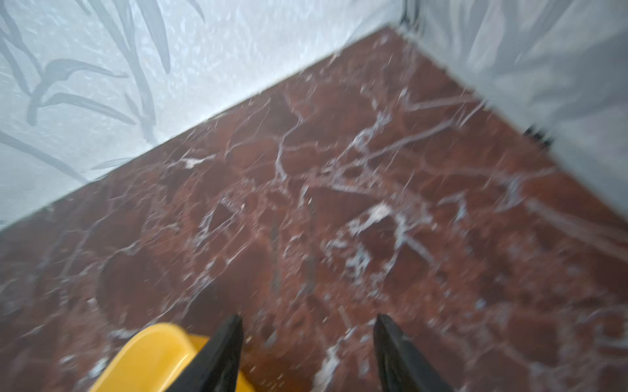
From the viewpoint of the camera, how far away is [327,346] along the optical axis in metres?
0.20

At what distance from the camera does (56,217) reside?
1.549 ft

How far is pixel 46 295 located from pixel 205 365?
20.02 inches

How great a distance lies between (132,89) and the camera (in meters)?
0.43

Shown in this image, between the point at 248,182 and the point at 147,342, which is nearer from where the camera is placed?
the point at 147,342

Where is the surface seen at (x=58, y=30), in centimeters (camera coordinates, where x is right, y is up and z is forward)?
(-38.4, 24.5, 34.5)

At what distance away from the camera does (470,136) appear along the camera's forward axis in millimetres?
261

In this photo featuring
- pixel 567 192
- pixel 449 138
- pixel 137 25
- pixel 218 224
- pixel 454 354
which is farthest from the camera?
pixel 137 25

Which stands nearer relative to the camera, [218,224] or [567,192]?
[567,192]

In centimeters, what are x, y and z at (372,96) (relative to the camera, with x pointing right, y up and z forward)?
(10.4, 14.6, 34.3)

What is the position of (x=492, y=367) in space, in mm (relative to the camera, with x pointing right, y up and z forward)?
(141, -121, 167)

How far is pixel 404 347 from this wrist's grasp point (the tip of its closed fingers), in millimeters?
40

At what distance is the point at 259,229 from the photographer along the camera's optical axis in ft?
0.96

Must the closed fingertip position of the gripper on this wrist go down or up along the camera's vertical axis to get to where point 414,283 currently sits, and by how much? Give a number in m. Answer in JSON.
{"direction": "down", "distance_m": 0.025}

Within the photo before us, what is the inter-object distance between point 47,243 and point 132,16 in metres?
0.43

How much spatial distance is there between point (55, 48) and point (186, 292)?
0.43 m

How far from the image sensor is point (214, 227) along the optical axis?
0.32m

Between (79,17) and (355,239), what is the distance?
514 mm

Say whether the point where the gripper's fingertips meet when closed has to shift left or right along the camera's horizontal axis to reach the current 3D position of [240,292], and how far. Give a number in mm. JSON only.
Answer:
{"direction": "left", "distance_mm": 75}

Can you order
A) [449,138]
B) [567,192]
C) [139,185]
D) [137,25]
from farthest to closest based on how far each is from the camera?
[139,185]
[137,25]
[449,138]
[567,192]

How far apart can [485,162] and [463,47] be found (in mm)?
244

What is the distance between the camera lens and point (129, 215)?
15.52 inches

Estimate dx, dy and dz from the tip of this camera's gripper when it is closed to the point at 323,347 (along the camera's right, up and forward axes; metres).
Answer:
(0.017, -0.079, 0.110)

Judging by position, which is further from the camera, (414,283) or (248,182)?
(248,182)

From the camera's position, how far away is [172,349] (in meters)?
0.20

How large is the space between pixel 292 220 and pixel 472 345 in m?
0.20

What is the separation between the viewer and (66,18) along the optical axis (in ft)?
1.11
